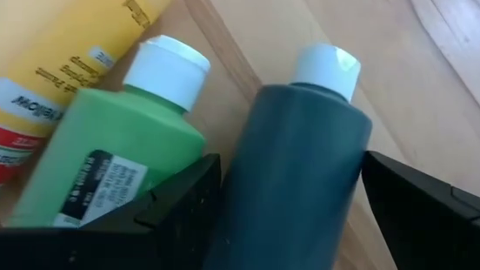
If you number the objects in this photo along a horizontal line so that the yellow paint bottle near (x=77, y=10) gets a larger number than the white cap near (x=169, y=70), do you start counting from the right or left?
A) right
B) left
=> A
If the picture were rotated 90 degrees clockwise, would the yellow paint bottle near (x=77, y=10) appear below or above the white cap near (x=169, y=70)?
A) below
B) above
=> B
